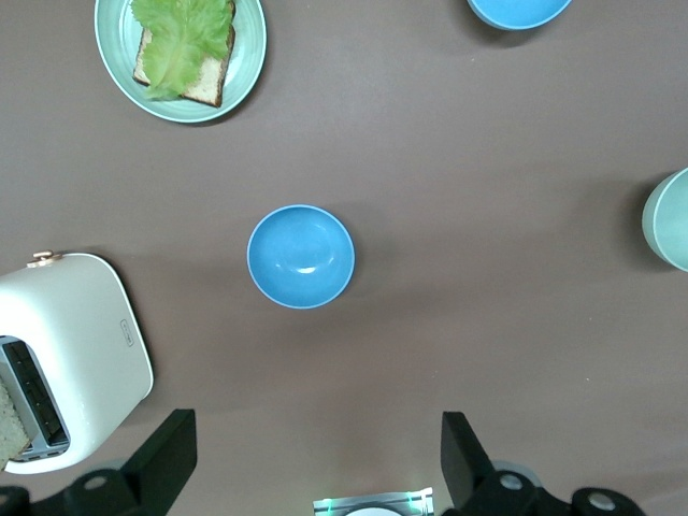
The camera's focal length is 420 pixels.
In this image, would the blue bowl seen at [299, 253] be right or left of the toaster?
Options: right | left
right
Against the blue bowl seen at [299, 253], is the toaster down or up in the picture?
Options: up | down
down
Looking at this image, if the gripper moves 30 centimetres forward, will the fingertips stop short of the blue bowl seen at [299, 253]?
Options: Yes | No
Yes
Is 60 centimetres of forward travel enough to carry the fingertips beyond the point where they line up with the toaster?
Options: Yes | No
Yes
